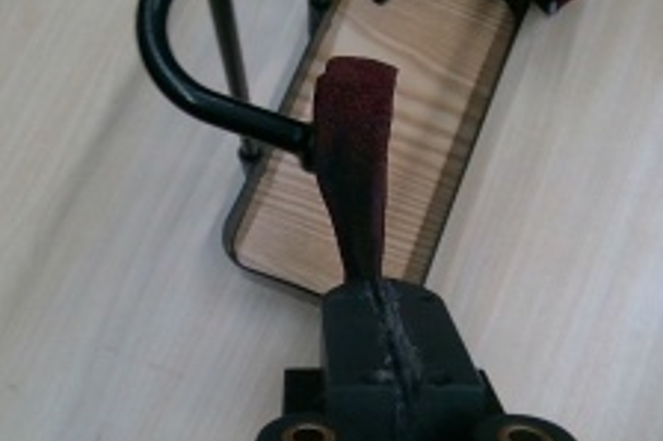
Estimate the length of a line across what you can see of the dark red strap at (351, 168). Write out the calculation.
True size ≈ 1.4 cm
Edge pixels: (314, 166), (385, 170)
Size in pixels = √((385 − 314)² + (170 − 166)²) = 71 px
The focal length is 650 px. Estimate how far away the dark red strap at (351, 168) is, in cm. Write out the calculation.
Depth = focal length × true size ÷ size in pixels = 650 × 1.4 ÷ 71 = 12.8 cm
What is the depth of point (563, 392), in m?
0.318
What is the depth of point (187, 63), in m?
0.359
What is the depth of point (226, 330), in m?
0.328
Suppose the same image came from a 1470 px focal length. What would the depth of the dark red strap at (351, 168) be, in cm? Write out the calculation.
Depth = focal length × true size ÷ size in pixels = 1470 × 1.4 ÷ 71 = 29.0 cm
